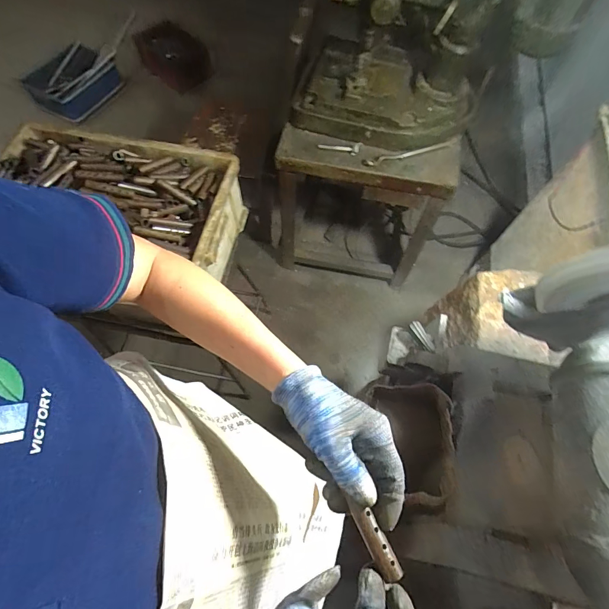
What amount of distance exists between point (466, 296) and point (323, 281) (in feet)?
2.524

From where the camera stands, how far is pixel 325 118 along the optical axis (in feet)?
3.268

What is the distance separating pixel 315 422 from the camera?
280 mm

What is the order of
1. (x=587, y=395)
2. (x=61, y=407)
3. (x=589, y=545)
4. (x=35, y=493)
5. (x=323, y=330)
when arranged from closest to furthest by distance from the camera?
(x=35, y=493) < (x=61, y=407) < (x=589, y=545) < (x=587, y=395) < (x=323, y=330)

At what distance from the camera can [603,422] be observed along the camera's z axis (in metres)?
0.350

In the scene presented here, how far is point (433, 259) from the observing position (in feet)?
5.107

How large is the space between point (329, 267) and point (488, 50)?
2.914 ft

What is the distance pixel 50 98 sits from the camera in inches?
77.16

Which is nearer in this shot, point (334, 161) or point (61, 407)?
point (61, 407)

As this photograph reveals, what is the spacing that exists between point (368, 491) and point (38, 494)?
21.2 centimetres

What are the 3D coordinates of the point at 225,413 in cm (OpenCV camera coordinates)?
(-11.4, 15.7, 50.7)

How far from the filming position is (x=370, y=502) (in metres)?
0.274

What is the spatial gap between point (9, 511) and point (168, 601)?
5.05 inches

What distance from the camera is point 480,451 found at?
21.12 inches

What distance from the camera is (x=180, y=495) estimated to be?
0.266 metres

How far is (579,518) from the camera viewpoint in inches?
13.36

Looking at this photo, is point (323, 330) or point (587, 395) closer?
point (587, 395)

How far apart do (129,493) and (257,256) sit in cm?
140.0

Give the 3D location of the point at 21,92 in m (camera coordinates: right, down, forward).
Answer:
(-1.589, -1.195, 1.965)

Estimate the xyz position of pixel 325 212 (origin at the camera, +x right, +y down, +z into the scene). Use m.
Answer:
(0.108, -0.464, 1.771)

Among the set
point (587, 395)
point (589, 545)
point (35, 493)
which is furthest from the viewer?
point (587, 395)

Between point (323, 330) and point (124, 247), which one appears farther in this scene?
point (323, 330)

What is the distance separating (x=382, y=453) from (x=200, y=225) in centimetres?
55.2
